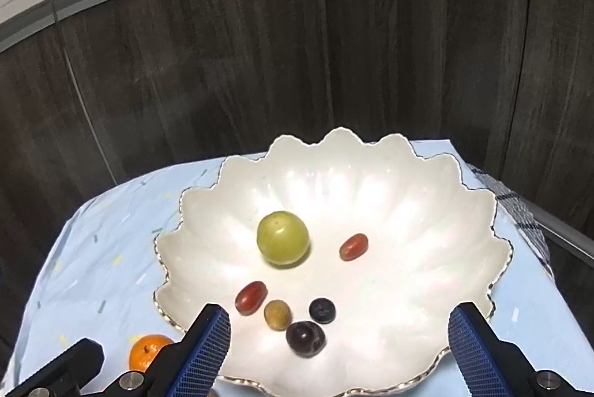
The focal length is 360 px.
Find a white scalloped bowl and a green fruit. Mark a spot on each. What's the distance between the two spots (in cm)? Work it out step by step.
White scalloped bowl: at (437, 253), depth: about 31.1 cm
Green fruit: at (283, 240), depth: about 30.2 cm
Offset across the image: about 13.7 cm
Depth offset = 31.1 - 30.2 = 0.9 cm
Straight-line distance = sqrt(offset across the image^2 + depth offset^2) = sqrt(13.7^2 + 0.9^2) = 13.7 cm
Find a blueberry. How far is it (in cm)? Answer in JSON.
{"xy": [322, 310], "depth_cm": 27.1}
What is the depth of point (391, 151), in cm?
36.2
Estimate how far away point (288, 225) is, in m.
0.304
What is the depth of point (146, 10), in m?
0.393
